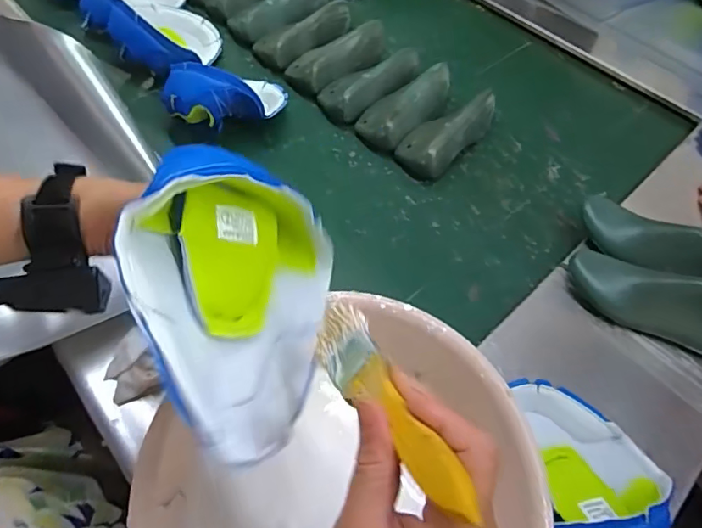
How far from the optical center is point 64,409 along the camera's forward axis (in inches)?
21.63

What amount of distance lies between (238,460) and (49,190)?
228 millimetres

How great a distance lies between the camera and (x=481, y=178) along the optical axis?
817mm

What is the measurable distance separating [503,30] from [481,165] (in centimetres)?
44.0

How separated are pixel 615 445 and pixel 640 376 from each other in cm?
11.8

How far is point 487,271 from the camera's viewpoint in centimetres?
70.4

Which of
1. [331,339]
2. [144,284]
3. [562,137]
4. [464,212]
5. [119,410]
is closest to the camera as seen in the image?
[144,284]

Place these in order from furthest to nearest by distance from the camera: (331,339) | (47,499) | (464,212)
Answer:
(464,212) → (47,499) → (331,339)

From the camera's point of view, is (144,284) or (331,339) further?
(331,339)

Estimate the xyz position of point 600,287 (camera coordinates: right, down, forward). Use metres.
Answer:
(0.320, 0.028, 0.654)

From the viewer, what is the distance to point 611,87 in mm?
979

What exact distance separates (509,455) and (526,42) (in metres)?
0.92

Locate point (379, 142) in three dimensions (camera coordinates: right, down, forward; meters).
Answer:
(0.046, -0.201, 0.811)

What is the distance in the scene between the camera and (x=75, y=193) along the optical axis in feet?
1.17

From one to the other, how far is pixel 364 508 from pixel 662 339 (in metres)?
0.55

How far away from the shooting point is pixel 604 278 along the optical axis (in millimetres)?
653

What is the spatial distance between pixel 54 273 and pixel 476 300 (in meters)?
0.49

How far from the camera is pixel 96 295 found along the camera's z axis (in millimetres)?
366

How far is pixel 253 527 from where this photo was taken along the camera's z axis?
0.46 metres

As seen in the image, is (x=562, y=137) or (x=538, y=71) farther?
(x=538, y=71)

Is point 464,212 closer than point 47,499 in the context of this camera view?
No

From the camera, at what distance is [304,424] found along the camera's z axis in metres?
0.48

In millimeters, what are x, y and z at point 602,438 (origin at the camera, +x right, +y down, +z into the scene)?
(265, 182, 551)
